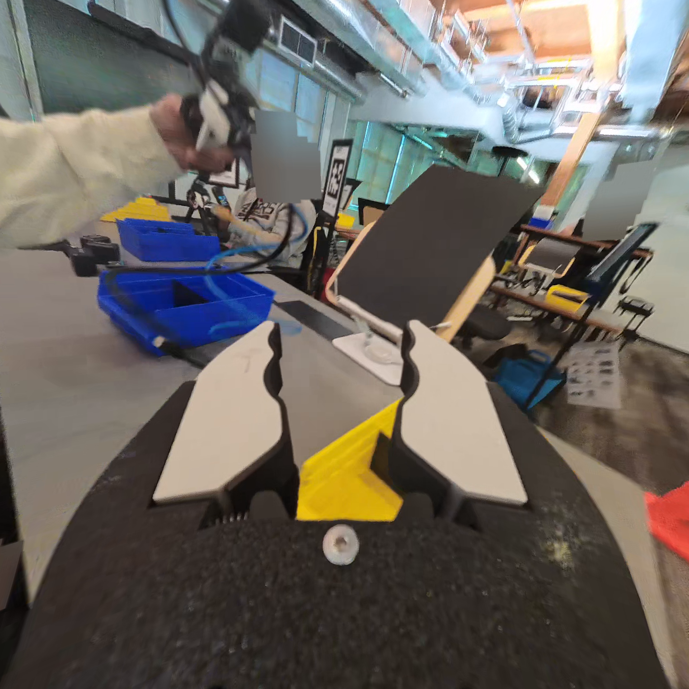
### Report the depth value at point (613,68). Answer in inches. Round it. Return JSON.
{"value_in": 124}

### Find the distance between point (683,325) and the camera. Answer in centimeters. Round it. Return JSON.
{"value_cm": 453}

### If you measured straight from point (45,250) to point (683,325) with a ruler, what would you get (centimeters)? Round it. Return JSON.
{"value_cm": 723}

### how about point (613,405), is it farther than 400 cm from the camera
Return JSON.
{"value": false}

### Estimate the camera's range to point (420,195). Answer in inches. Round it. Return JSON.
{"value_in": 28}

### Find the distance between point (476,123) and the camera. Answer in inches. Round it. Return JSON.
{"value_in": 178}

